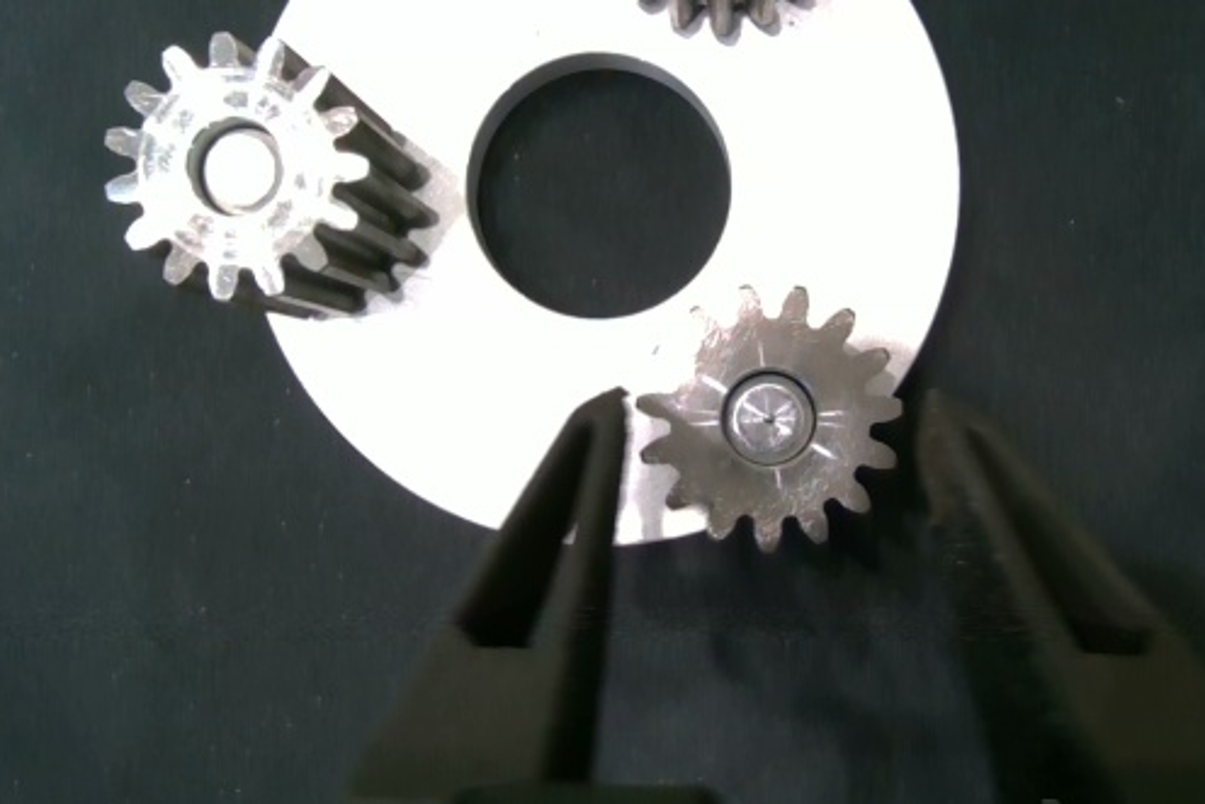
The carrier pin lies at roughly 12.6 centimetres from the camera.
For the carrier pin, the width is 1.5 centimetres.
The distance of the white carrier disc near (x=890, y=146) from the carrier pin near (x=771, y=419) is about 6.5 centimetres.
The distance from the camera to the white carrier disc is 15.2 centimetres.
